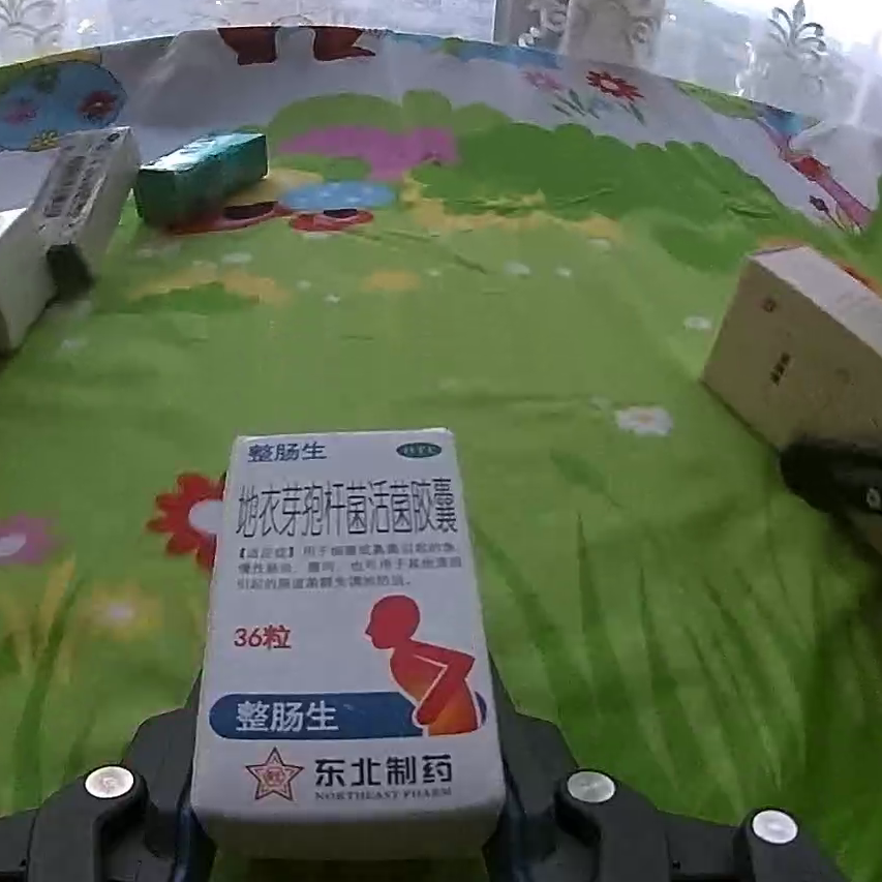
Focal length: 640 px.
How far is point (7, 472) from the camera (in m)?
0.167
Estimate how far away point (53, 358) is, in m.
0.202
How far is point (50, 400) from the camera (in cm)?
18.8
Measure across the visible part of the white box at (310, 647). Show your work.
True size ~ 4.0 cm
Opposite edges: (206, 650), (484, 642)
Size in the image = sqrt((484 - 206)**2 + (650 - 642)**2) = 278 px
